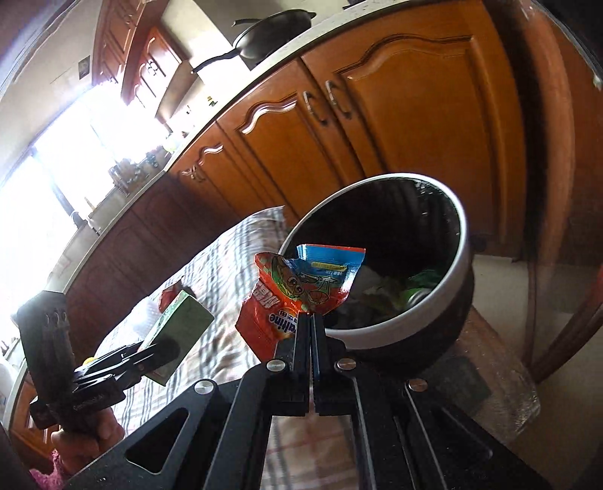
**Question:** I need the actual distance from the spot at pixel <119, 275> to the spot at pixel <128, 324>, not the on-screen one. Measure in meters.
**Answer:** The distance is about 1.047 m.

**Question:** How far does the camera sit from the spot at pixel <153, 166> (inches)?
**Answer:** Looks like 59.8 in.

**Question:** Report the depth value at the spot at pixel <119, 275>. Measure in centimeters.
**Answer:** 118.9 cm, roughly.

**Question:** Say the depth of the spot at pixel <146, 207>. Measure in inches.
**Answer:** Looks like 50.4 in.

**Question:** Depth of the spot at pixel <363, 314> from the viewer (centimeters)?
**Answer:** About 24.3 cm from the camera.

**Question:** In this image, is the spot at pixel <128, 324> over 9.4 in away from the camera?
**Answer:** Yep.

